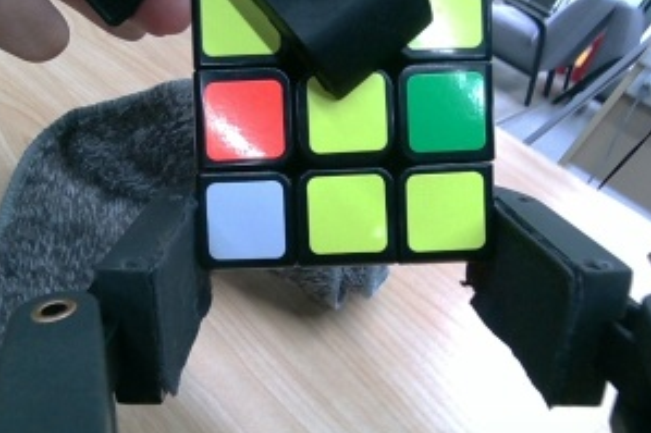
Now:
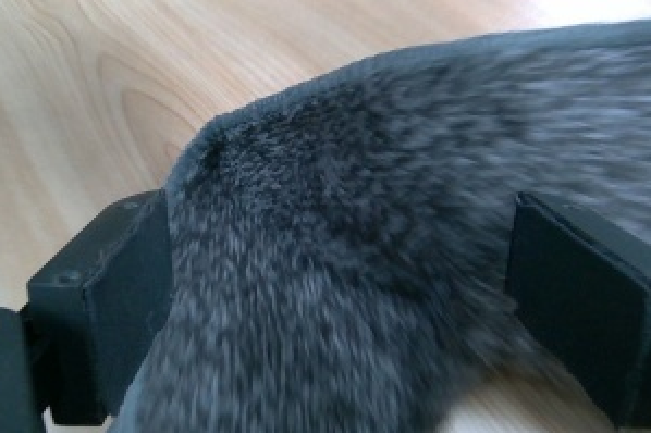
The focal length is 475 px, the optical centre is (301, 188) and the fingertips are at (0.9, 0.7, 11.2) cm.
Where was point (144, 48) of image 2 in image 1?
[16, 81]
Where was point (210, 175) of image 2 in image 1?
[62, 146]
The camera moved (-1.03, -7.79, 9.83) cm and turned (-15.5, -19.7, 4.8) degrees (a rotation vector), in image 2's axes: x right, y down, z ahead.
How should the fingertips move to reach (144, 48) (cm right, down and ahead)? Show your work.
In image 1: (16, 81)
Lens distortion: small
With the camera's turn undone = (16, 81) rotated by (15.5, 19.7, -4.8) degrees = (180, -24)
Disparity in y = -24 - 48 = -72 px
Pixels from centre = -24 - 188 = -212 px
Depth = (focal length * move down - pixels from centre * move ahead) / disparity = (475 * (-7.79) - (-212) * 9.83) / (-72) = (-3700.25 - (-2083.96)) / (-72) = -1616.29 / (-72) = 22.4 cm
Right of the camera = (x - centre x) * depth / focal length = (144 - 301) * 22.4 / 475 = -7.4 cm
Down from the camera = (y - centre y) * depth / focal length = (48 - 188) * 22.4 / 475 = -6.6 cm
Offset = (right, down, depth) - fingertips = (-7.4, -6.6, 22.4) - (0.9, 0.7, 11.2) = (-8.3, -7.3, 11.2) cm
Would the fingertips close on that exact spot? no
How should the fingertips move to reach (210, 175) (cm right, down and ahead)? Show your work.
In image 1: (62, 146)
Lens distortion: small
With the camera's turn undone = (62, 146) rotated by (15.5, 19.7, -4.8) degrees = (228, 34)
Disparity in y = 34 - 175 = -141 px
Pixels from centre = 34 - 188 = -154 px
Depth = (focal length * move down - pixels from centre * move ahead) / disparity = (475 * (-7.79) - (-154) * 9.83) / (-141) = (-3700.25 - (-1513.82)) / (-141) = -2186.43 / (-141) = 15.5 cm
Right of the camera = (x - centre x) * depth / focal length = (210 - 301) * 15.5 / 475 = -3.0 cm
Down from the camera = (y - centre y) * depth / focal length = (175 - 188) * 15.5 / 475 = -0.4 cm
Offset = (right, down, depth) - fingertips = (-3.0, -0.4, 15.5) - (0.9, 0.7, 11.2) = (-3.9, -1.1, 4.3) cm
Would the fingertips close on that exact spot? no
